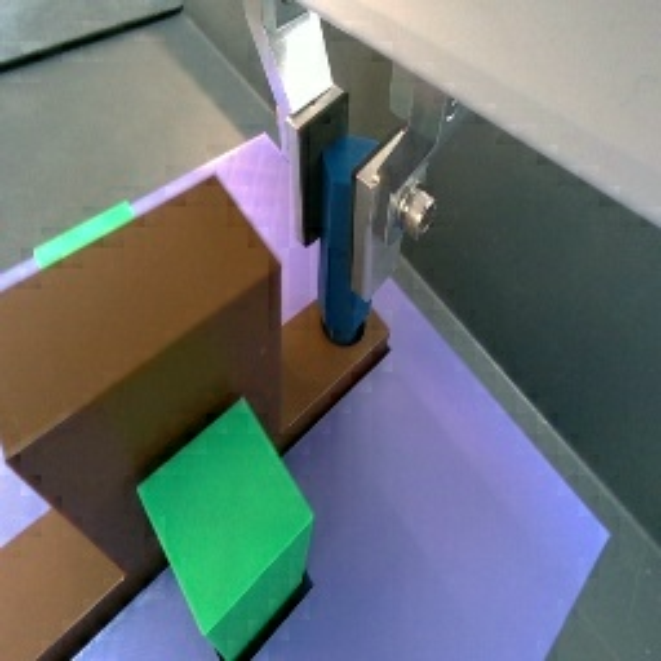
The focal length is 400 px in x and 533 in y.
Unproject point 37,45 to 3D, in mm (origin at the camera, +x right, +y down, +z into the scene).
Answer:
(-244, -182, 341)

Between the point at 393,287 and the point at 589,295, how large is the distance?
0.103 m

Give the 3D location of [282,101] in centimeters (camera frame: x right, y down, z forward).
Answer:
(-1.3, -5.4, 12.7)

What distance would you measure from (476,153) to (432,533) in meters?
0.165

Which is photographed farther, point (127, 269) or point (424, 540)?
point (424, 540)

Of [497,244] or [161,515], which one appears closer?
[161,515]

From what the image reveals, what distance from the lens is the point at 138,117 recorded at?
323 millimetres

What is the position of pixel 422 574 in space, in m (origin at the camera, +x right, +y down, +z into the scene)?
(0.035, 0.065, 0.141)

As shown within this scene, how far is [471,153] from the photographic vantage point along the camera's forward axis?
234mm

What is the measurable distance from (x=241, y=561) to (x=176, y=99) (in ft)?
1.076

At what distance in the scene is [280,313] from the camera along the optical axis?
0.103 meters

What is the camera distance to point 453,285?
26.1 centimetres

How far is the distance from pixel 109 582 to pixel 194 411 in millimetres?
59

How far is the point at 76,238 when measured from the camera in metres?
0.123

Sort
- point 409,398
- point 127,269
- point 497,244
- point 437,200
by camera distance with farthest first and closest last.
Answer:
point 437,200
point 497,244
point 409,398
point 127,269

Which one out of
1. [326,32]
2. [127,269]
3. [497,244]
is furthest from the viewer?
[326,32]

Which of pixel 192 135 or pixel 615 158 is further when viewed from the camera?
pixel 192 135

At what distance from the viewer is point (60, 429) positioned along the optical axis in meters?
0.072

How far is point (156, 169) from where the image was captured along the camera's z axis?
11.74 inches

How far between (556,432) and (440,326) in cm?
8.1

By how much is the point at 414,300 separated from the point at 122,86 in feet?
0.919

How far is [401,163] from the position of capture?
112 mm

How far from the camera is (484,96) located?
2.68 inches
